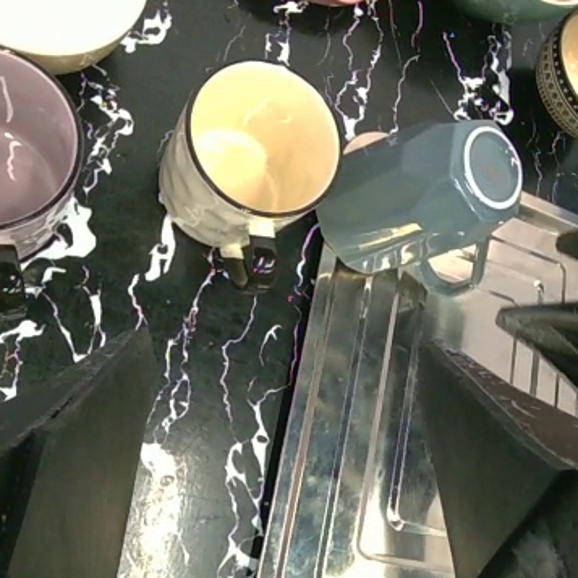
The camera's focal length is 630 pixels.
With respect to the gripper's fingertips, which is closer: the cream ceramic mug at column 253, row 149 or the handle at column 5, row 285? the handle
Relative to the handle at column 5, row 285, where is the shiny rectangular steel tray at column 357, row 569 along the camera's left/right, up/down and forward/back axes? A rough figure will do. 17cm to the right / 18cm down / 11cm forward
